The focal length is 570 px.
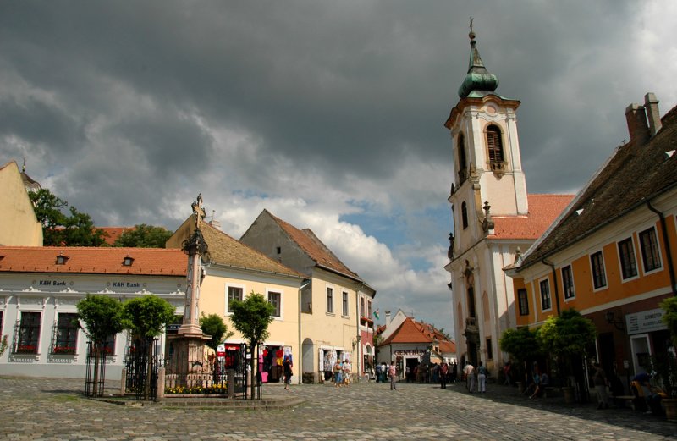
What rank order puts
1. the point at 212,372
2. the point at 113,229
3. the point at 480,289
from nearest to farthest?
the point at 212,372, the point at 480,289, the point at 113,229

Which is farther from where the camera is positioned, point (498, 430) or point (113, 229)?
point (113, 229)

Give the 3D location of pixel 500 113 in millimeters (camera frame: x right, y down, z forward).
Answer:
(12258, -8065, 42844)

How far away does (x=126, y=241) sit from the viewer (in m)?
44.3

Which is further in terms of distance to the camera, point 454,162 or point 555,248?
point 454,162

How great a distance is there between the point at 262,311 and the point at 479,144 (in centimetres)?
2693

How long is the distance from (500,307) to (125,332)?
2209cm

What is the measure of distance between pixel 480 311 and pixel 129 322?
2554 cm

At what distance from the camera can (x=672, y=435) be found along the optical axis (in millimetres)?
10883

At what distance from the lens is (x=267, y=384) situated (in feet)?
95.6

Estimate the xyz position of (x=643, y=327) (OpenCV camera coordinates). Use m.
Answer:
(9.71, 3.42, 18.03)

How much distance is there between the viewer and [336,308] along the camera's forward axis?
38.1 m

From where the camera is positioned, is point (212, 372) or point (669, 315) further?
point (212, 372)

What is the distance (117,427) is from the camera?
1112 centimetres

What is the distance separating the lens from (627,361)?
19016 mm

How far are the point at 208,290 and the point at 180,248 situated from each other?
5960 millimetres

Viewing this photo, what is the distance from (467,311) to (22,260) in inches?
1120

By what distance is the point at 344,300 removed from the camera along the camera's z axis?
39.9 meters

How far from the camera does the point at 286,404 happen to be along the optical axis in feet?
54.9

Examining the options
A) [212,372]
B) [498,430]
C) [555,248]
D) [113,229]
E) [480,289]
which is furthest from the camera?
[113,229]

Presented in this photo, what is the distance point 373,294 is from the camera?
1848 inches

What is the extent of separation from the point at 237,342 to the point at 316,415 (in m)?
17.0

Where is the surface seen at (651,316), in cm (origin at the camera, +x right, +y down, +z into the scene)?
(971, 297, 1759)
